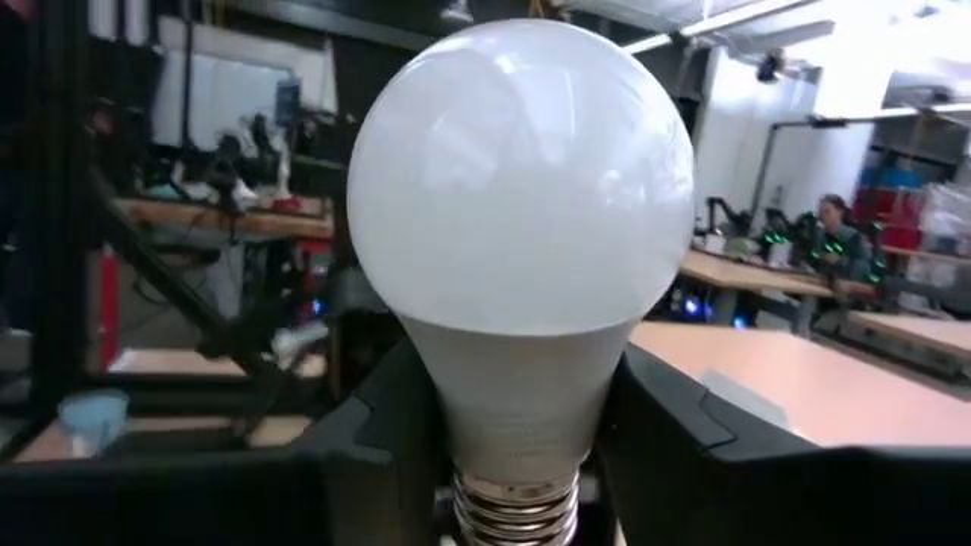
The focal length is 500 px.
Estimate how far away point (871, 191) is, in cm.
466.2
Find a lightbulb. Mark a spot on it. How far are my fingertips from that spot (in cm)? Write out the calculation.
Where the fingertips would meet: pixel (531, 354), depth ~ 10.9 cm
Lightbulb: pixel (521, 199), depth ~ 6.3 cm
Ahead = object depth - fingertip depth = 6.3 - 10.9 = -4.6 cm
Right of the fingertips ~ -0.6 cm
Down from the fingertips ~ -2.8 cm
Distance = sqrt(ahead**2 + right**2 + down**2) = sqrt((-4.6)**2 + (-0.6)**2 + (-2.8)**2) = 5.4 cm
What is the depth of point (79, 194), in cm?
45.3
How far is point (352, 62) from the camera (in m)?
3.84
